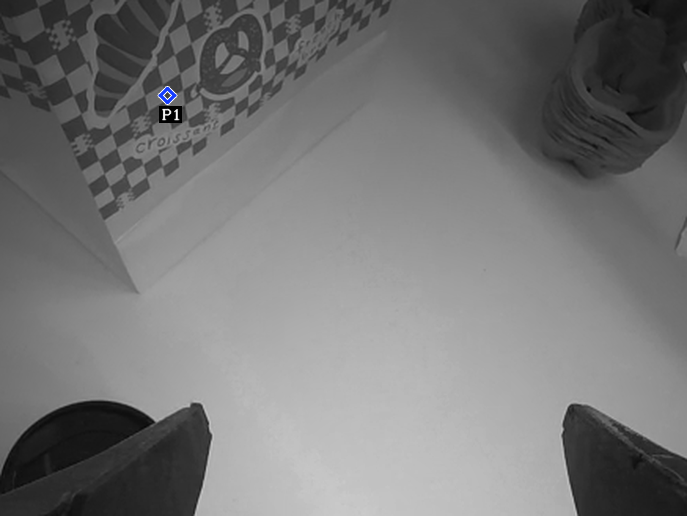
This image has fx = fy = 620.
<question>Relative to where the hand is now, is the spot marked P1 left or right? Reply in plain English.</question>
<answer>In the photo, the spot marked P1 is found to the left of the gripper.</answer>
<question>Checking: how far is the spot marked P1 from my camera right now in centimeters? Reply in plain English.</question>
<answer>Looking through the camera, the spot marked P1 is about 33 cm away.</answer>
